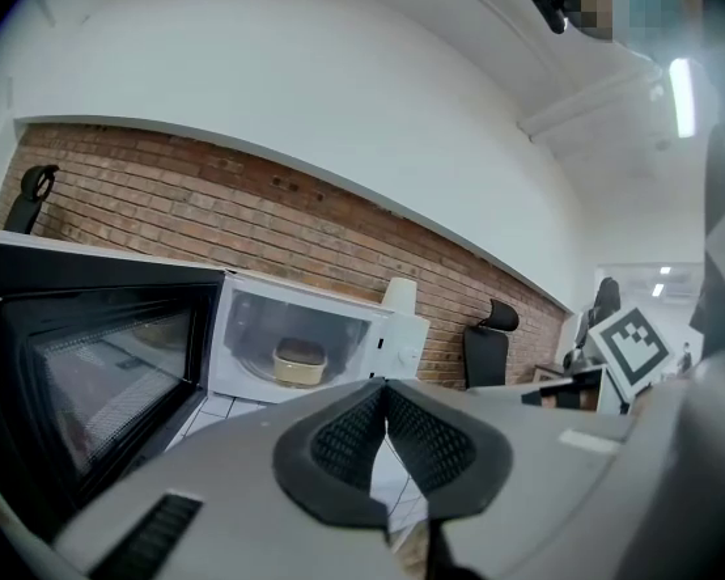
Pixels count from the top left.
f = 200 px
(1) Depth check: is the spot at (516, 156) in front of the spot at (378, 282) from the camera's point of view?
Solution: No.
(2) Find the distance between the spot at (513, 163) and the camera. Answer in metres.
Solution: It's 1.071 m away.
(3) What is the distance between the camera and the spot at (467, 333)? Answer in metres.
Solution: It's about 0.980 m away.
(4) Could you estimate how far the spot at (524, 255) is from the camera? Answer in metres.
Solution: I'd say 1.121 m.
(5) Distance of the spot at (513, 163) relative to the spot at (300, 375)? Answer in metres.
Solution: Around 1.818 m, point to point.
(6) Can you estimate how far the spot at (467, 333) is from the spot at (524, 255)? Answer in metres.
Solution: Roughly 0.747 m in a straight line.
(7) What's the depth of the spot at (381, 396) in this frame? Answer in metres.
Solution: 0.101 m from the camera.
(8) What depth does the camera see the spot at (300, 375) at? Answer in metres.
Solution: 0.391 m, roughly.
